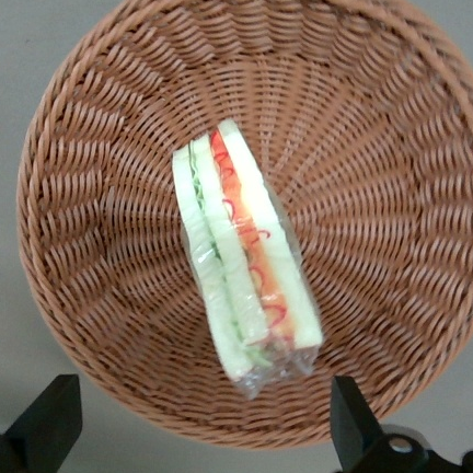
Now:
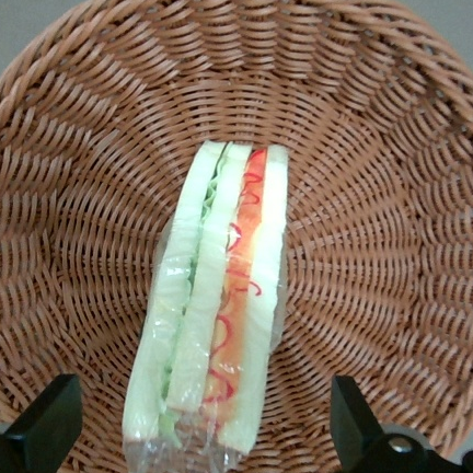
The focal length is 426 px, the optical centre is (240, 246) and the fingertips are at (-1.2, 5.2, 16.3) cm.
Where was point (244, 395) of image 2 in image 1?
[293, 308]
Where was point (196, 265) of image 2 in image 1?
[215, 243]
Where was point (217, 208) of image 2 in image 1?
[208, 195]
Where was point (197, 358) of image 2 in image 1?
[246, 303]
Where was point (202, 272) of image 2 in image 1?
[221, 245]
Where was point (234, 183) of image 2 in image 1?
[210, 169]
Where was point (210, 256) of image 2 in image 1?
[221, 232]
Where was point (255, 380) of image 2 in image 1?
[295, 293]
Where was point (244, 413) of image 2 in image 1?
[301, 319]
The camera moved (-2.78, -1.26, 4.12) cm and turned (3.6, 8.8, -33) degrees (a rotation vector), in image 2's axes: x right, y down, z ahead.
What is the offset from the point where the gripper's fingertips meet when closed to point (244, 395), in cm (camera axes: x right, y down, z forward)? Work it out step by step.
Match in image 1: (293, 308)
Lens distortion: small
With the camera's turn undone = (293, 308) rotated by (-3.6, -8.8, 33) degrees = (181, 335)
Parallax in x = 181 - 244 = -63 px
Pixels from centre = 181 - 240 = -59 px
Depth = (focal length × move right - pixels from centre × move ahead) / parallax = (426 × (-2.78) - (-59) × 4.12) / (-63) = (-1184.28 - (-243.08)) / (-63) = -941.2 / (-63) = 14.9 cm
Right of the camera = (x - centre x) × depth / focal length = (244 - 240) × 14.9 / 426 = 0.1 cm
Down from the camera = (y - centre y) × depth / focal length = (395 - 246) × 14.9 / 426 = 5.2 cm
Offset = (right, down, depth) - fingertips = (0.1, 5.2, 14.9) - (-1.2, 5.2, 16.3) = (1.3, 0.0, -1.4) cm
Is that point where the fingertips would close? yes
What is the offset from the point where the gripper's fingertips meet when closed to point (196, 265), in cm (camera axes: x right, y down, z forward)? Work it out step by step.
Match in image 1: (215, 243)
Lens distortion: small
With the camera's turn undone = (215, 243) rotated by (-3.6, -8.8, 33) degrees = (150, 237)
Parallax in x = 150 - 196 = -46 px
Pixels from centre = 150 - 240 = -90 px
Depth = (focal length × move right - pixels from centre × move ahead) / parallax = (426 × (-2.78) - (-90) × 4.12) / (-46) = (-1184.28 - (-370.8)) / (-46) = -813.48 / (-46) = 17.7 cm
Right of the camera = (x - centre x) × depth / focal length = (196 - 240) × 17.7 / 426 = -1.8 cm
Down from the camera = (y - centre y) × depth / focal length = (265 - 246) × 17.7 / 426 = 0.8 cm
Offset = (right, down, depth) - fingertips = (-1.8, 0.8, 17.7) - (-1.2, 5.2, 16.3) = (-0.6, -4.4, 1.4) cm
Is that point where the fingertips would close? no
